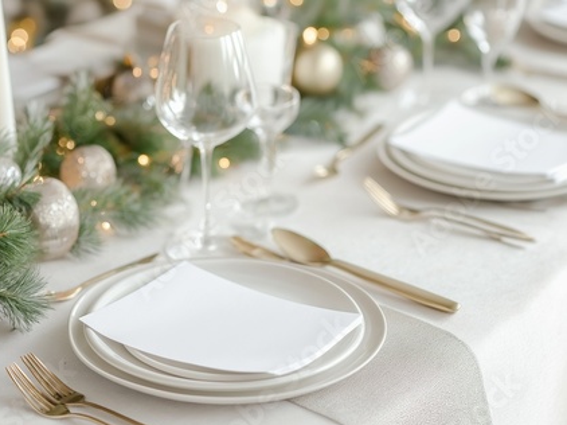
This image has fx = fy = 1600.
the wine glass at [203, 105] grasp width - 9 cm
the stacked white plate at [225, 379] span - 25 cm
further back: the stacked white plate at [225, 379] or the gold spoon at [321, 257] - the gold spoon
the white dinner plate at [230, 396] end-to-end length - 25 cm
